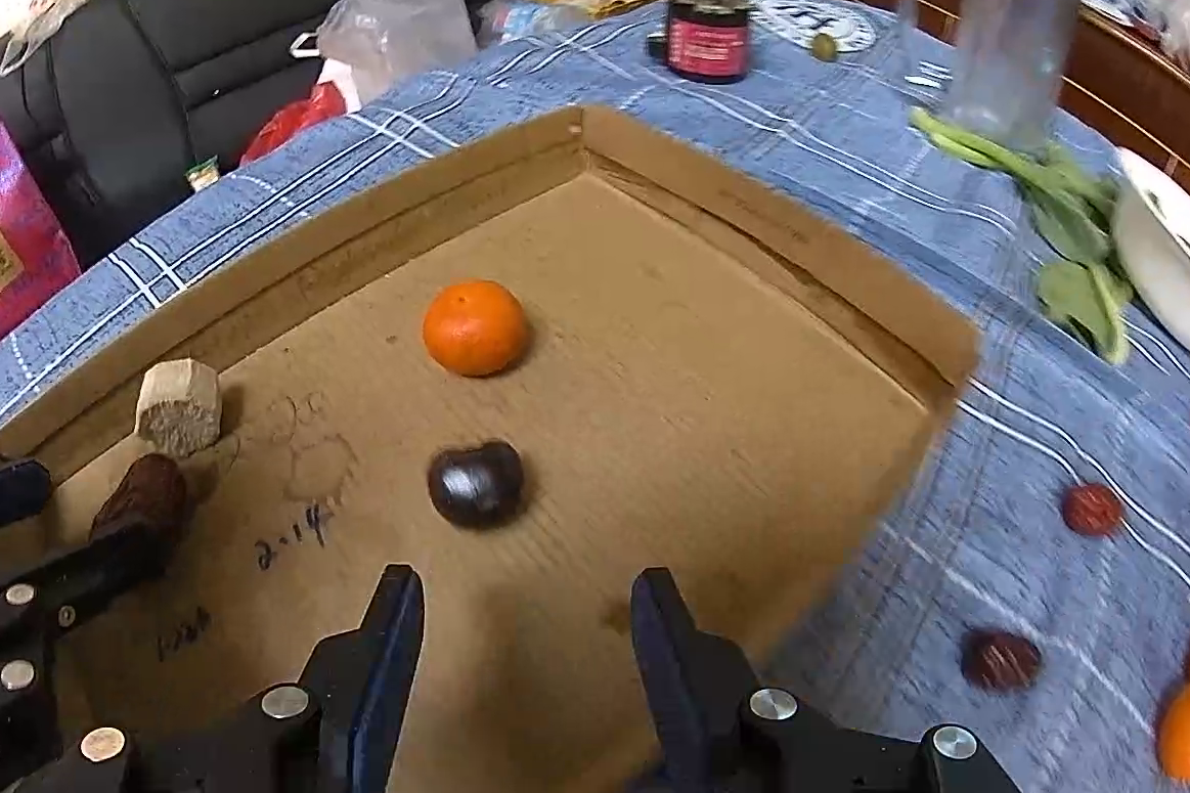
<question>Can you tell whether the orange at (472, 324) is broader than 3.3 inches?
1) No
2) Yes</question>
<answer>1</answer>
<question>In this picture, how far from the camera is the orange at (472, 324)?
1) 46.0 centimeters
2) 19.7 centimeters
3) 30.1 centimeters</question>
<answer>2</answer>
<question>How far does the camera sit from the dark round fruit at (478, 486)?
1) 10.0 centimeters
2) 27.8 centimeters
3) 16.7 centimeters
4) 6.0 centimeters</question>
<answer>3</answer>
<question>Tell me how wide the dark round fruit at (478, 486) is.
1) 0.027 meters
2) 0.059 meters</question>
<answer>1</answer>
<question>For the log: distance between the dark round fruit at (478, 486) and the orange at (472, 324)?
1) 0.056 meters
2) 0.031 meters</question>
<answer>1</answer>
